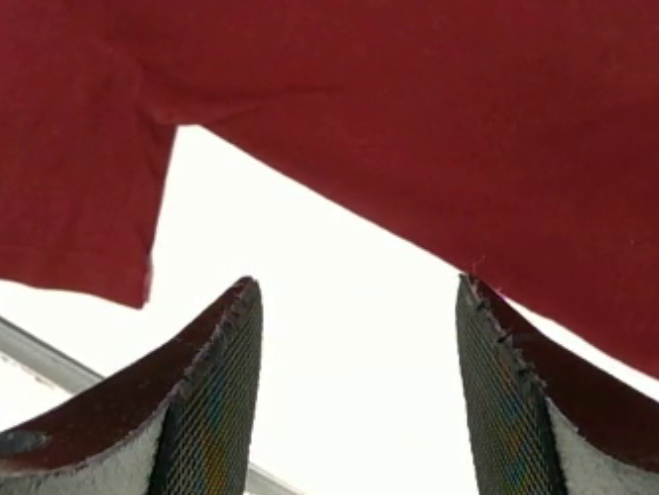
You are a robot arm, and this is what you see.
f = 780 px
How far away from the viewer does the spot at (297,66) sit?
=> Around 29.8 cm.
If you measured from the camera, how much farther would the spot at (163,125) be than the spot at (388,163)?
=> by 4.7 cm
Estimate the distance between the camera and the spot at (82,458).
=> Its depth is about 7.0 cm.
What distance separates the spot at (347,270) from the camera?
=> About 30.9 cm.
If I'm looking through this camera, how far away is the spot at (198,347)?
=> Roughly 10.9 cm from the viewpoint.
quick q: the spot at (462,438) under 41 cm from the cam?
=> Yes
